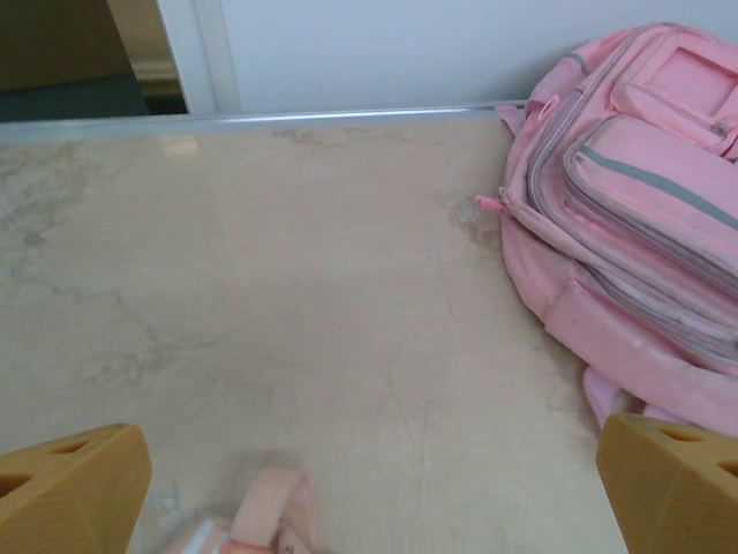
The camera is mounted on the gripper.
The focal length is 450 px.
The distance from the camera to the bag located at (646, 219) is 32.5 cm.
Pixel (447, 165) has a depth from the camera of 45.6 cm.
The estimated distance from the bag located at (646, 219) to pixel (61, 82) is 209.9 cm.
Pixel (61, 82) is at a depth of 173.4 cm.
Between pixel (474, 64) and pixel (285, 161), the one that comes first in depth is pixel (285, 161).
